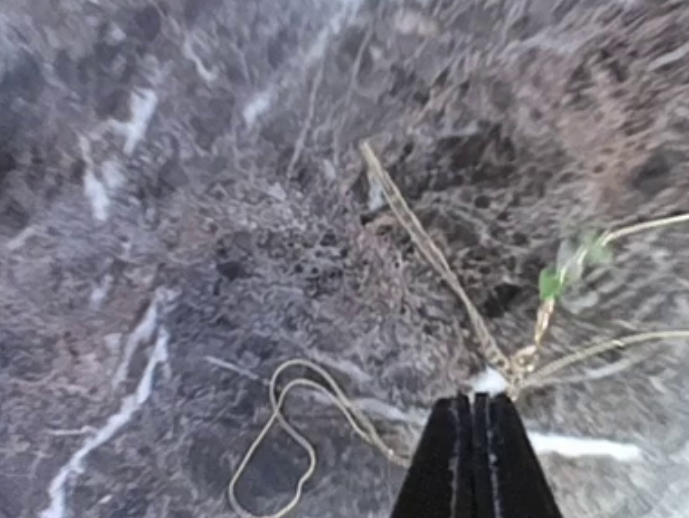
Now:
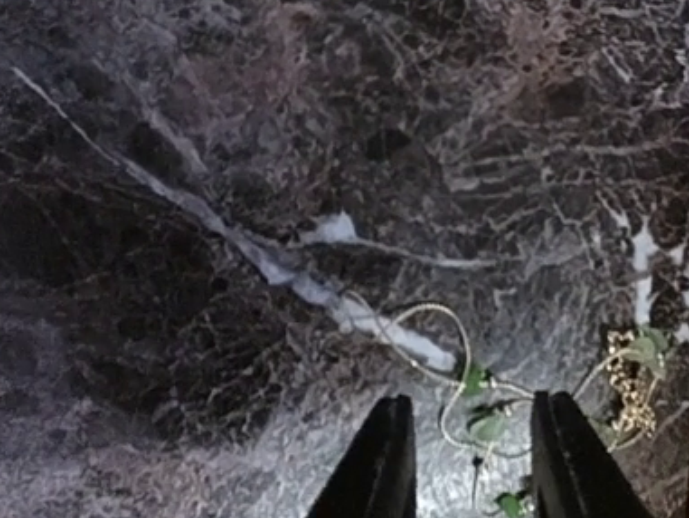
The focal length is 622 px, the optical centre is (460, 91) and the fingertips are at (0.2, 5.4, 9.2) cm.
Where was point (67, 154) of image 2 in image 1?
[270, 403]
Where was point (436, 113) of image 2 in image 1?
[531, 253]
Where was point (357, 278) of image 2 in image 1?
[523, 415]
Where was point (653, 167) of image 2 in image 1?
out of view
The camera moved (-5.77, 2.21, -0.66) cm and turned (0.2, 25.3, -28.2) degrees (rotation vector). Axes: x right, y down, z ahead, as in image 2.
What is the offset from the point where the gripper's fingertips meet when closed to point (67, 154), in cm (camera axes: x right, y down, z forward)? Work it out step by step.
Same point in image 1: (270, 403)
Lens distortion: large, but it mostly cancels out here
With the camera's turn undone = (270, 403) rotated by (-0.2, -25.3, 28.2) degrees = (-294, 264)
Shift in x = -294 - 67 = -361 px
Pixels from centre = -294 - 460 = -754 px
Depth = (focal length · move right - pixels from centre · move ahead) / shift = (622 · (-5.77) - (-754) · (-0.66)) / (-361) = (-3588.94 - 497.64) / (-361) = -4086.58 / (-361) = 11.3 cm
Right of the camera ≈ -8.3 cm
Down from the camera ≈ 1.3 cm
Offset = (right, down, depth) - fingertips = (-8.3, 1.3, 11.3) - (0.2, 5.4, 9.2) = (-8.5, -4.1, 2.1) cm
Between the fingers? no
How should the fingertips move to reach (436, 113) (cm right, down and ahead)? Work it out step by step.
Same point in image 1: (531, 253)
Lens distortion: small
With the camera's turn undone = (531, 253) rotated by (-0.2, -25.3, 28.2) degrees = (164, 213)
Shift in x = 164 - 436 = -272 px
Pixels from centre = 164 - 460 = -296 px
Depth = (focal length · move right - pixels from centre · move ahead) / shift = (622 · (-5.77) - (-296) · (-0.66)) / (-272) = (-3588.94 - 195.36) / (-272) = -3784.3 / (-272) = 13.9 cm
Right of the camera = (x - centre x) · depth / focal length = (436 - 460) · 13.9 / 622 = -0.5 cm
Down from the camera = (y - centre y) · depth / focal length = (113 - 91) · 13.9 / 622 = 0.5 cm
Offset = (right, down, depth) - fingertips = (-0.5, 0.5, 13.9) - (0.2, 5.4, 9.2) = (-0.7, -4.9, 4.7) cm
Between the fingers? no
